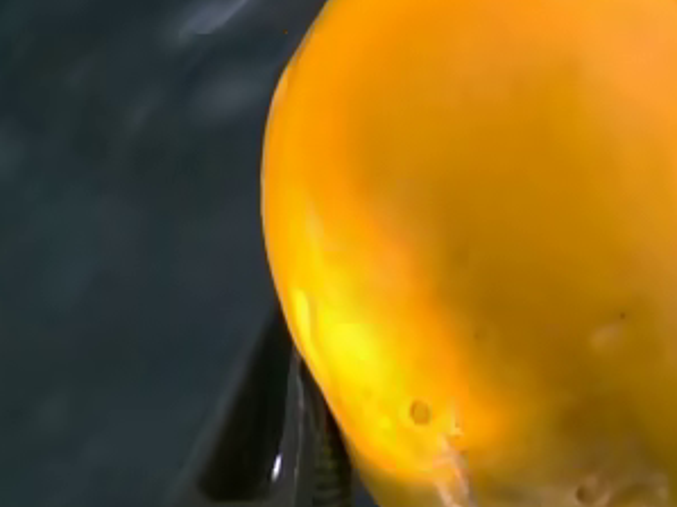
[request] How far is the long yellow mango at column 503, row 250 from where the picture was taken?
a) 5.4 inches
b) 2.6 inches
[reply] b)
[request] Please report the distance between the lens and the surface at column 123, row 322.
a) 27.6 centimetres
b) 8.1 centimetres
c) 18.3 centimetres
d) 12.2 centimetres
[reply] c)
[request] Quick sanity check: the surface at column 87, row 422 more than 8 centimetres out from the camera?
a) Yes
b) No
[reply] a)
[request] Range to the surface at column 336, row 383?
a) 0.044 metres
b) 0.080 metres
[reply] b)
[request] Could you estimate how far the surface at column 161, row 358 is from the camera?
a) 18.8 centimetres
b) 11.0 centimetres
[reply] a)
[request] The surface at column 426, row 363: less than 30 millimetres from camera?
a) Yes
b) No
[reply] b)
